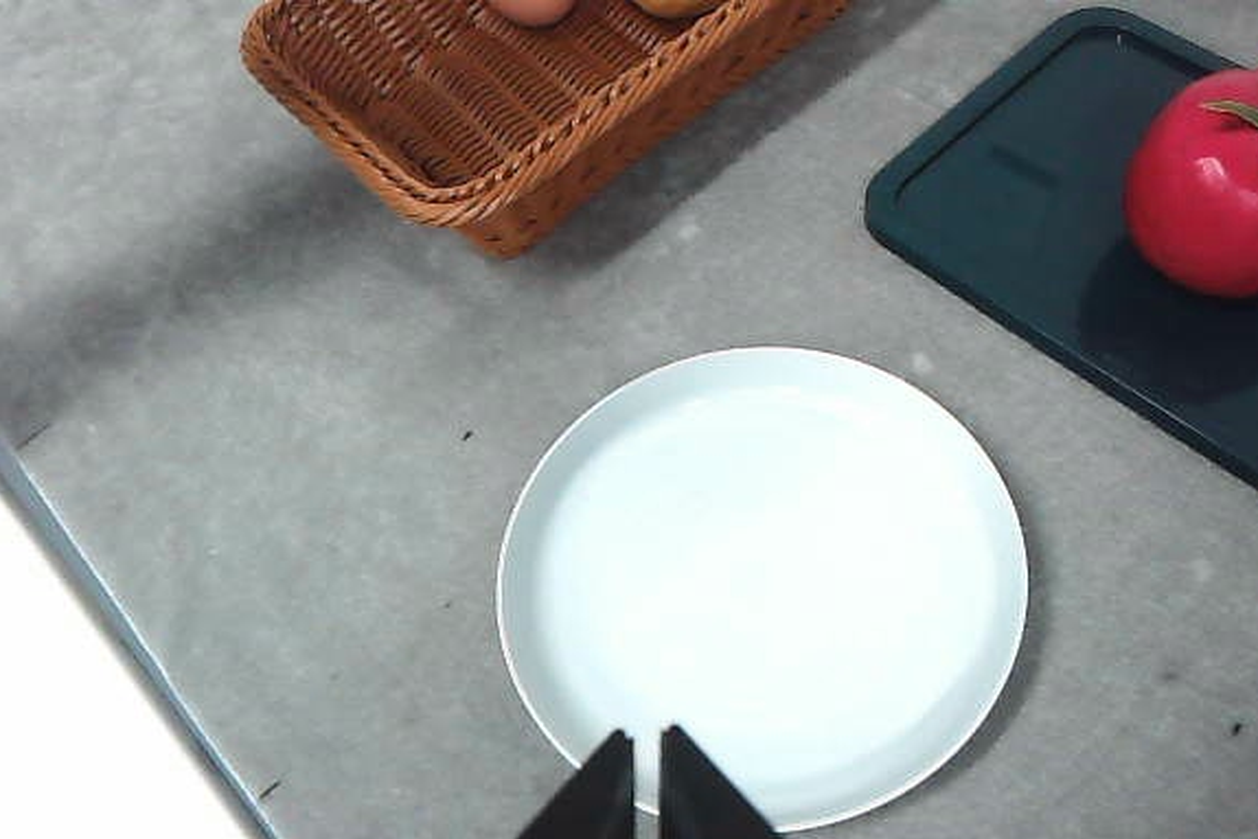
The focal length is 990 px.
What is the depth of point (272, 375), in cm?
45.3
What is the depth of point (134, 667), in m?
0.400
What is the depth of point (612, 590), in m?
0.372
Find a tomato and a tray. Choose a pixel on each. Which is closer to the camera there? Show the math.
Tomato: pixel (1237, 174), depth ≈ 33.0 cm
Tray: pixel (1020, 209), depth ≈ 41.4 cm
Comparison: 33.0 < 41.4
Closer: tomato
